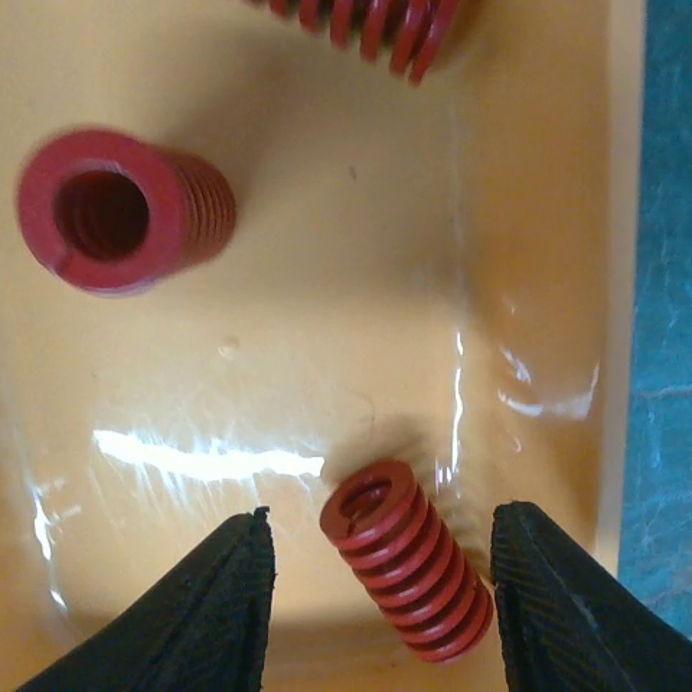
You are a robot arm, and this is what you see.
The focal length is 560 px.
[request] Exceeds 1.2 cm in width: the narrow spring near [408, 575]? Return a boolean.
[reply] True
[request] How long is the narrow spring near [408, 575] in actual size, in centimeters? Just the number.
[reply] 5.9
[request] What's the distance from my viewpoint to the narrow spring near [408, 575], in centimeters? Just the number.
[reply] 14.9
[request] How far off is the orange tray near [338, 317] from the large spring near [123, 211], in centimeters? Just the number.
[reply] 6.4
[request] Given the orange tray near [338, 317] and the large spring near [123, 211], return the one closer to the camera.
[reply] large spring
